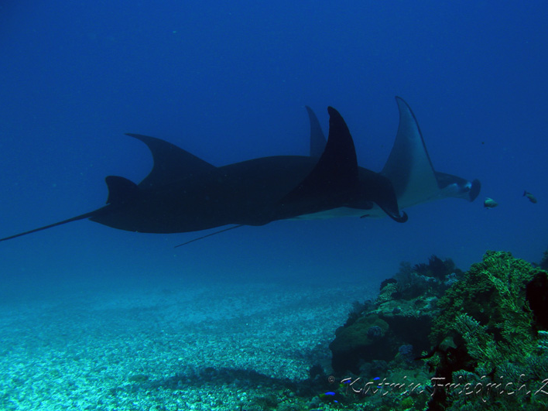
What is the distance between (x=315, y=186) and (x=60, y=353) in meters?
9.22

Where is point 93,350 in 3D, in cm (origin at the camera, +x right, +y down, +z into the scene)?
(-520, 416, 843)

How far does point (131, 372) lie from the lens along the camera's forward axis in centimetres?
648

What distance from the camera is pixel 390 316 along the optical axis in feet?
19.0

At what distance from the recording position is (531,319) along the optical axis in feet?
8.14

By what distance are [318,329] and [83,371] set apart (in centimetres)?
604

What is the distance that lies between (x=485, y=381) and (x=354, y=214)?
3.55 meters

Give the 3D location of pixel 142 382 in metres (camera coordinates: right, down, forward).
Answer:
(-2.60, 3.51, 5.79)

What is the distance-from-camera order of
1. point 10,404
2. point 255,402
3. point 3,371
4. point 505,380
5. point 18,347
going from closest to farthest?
1. point 505,380
2. point 255,402
3. point 10,404
4. point 3,371
5. point 18,347

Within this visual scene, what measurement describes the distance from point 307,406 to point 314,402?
0.11 meters

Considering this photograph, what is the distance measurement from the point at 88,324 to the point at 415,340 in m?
12.7

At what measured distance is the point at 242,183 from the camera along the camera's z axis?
153 inches

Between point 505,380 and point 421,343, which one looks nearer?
point 505,380

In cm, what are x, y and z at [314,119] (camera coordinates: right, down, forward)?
(107, -227, 757)

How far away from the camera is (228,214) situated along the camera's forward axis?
12.8ft

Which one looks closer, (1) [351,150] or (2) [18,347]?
(1) [351,150]

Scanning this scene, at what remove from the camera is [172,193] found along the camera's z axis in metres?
3.77

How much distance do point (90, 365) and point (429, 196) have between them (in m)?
9.20

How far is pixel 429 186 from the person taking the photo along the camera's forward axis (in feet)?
21.2

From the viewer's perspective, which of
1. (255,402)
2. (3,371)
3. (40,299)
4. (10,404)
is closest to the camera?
(255,402)

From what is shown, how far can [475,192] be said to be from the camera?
750 cm

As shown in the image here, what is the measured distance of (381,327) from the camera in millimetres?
5568

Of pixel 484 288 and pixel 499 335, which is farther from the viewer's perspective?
pixel 484 288
